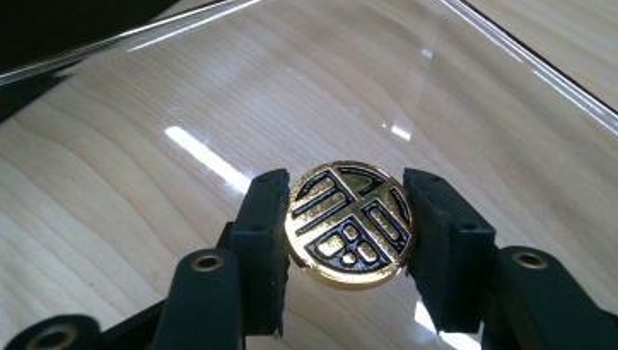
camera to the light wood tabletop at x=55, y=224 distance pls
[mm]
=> The camera is separated from the light wood tabletop at x=55, y=224 by 151 mm.
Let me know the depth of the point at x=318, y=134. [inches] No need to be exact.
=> The distance between the lens and the point at x=318, y=134 is 7 in.
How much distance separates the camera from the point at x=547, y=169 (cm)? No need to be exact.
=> The point at x=547, y=169 appears at a camera distance of 17 cm.
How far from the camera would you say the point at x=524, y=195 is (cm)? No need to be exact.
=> The point at x=524, y=195 appears at a camera distance of 17 cm.
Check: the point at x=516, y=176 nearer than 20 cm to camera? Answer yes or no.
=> Yes.
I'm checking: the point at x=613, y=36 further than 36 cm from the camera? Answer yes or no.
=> No.
